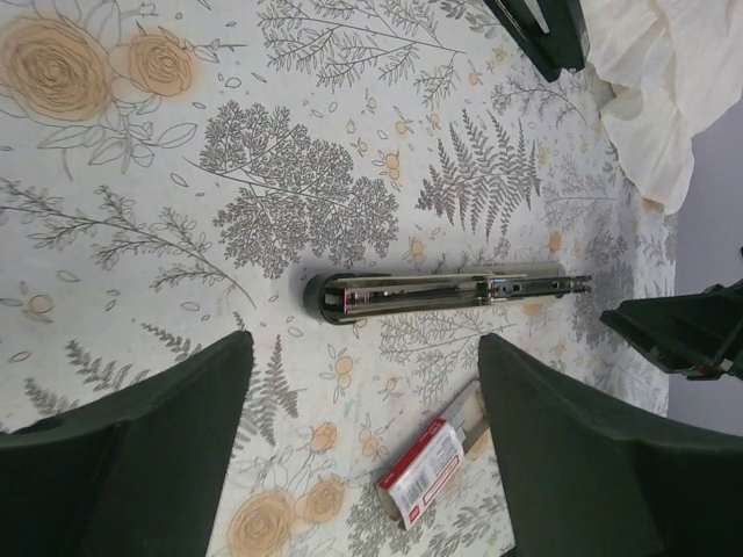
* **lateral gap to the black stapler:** Right by 15.7 cm.
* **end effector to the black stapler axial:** 30.4 cm.
